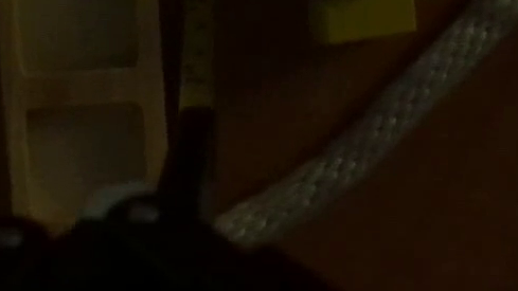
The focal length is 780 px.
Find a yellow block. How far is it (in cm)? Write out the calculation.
Pixel: (370, 15)
Edge pixels: (311, 23), (414, 8)
Size in the image = √((414 − 311)² + (23 − 8)²) = 104 px
Physical size ≈ 3.7 cm
Distance from the camera = focal length × physical size ÷ size in the image = 780 × 3.7 ÷ 104 = 27.8 cm
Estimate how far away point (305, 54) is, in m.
0.293
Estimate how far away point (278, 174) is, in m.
0.294
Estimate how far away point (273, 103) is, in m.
0.292
